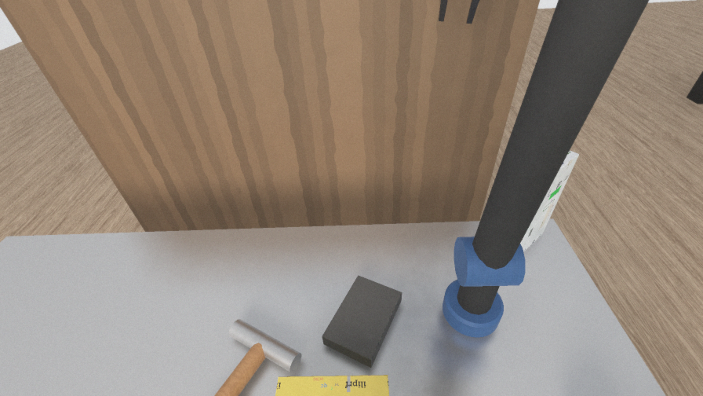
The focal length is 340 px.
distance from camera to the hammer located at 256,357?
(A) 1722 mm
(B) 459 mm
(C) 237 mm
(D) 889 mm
(B)
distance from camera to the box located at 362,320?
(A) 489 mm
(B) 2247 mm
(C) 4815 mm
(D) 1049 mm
(A)
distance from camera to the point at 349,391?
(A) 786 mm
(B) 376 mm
(B)
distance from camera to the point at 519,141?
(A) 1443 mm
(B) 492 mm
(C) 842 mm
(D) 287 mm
(D)
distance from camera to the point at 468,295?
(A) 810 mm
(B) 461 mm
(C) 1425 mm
(B)
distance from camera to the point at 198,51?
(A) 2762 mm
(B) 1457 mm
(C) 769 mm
(C)
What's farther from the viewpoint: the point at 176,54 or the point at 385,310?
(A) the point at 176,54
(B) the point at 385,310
(A)
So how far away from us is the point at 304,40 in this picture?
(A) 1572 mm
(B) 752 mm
(B)
